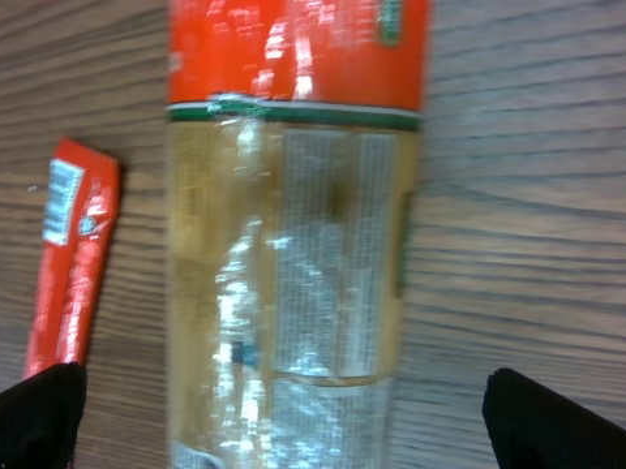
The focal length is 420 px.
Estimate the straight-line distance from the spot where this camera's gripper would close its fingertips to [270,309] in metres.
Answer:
0.038

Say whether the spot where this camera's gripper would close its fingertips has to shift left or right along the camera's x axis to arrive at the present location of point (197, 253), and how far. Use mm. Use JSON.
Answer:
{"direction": "left", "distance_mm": 31}

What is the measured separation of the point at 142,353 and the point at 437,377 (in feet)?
0.401

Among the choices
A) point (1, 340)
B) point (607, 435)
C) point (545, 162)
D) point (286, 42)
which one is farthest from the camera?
point (1, 340)

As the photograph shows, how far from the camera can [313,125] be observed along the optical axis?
11.7 centimetres

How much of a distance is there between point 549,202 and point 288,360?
0.101 meters

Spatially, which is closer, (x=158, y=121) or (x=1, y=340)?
(x=158, y=121)

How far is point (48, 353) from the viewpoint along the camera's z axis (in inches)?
7.04

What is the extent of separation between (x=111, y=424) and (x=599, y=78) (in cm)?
23.4

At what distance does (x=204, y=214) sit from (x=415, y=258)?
76mm

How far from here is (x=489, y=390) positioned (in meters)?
0.097

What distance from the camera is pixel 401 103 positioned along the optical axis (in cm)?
12.4

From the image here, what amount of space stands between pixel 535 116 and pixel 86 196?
6.52 inches

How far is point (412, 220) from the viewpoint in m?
0.154

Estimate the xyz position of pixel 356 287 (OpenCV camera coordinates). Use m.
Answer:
(0.013, 0.016, 0.129)

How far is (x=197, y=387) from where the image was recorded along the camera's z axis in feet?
0.479

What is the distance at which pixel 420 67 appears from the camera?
0.129m

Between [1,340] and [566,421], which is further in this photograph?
[1,340]

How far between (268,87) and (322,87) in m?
0.015

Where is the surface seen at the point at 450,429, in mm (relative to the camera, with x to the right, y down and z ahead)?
(52, 74, 164)

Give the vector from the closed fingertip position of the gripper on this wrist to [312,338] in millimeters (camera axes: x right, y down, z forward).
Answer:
(6, -3, 35)

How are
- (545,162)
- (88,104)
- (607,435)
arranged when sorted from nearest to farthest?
1. (607,435)
2. (545,162)
3. (88,104)

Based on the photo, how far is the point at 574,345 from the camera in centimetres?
15.1

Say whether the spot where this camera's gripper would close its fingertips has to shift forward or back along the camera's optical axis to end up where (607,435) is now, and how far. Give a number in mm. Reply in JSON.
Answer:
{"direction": "back", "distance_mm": 29}

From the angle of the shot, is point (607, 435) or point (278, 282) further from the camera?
point (278, 282)

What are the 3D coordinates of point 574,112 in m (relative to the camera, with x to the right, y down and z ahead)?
(0.084, -0.039, 0.141)

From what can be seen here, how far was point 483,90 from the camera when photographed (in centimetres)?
14.4
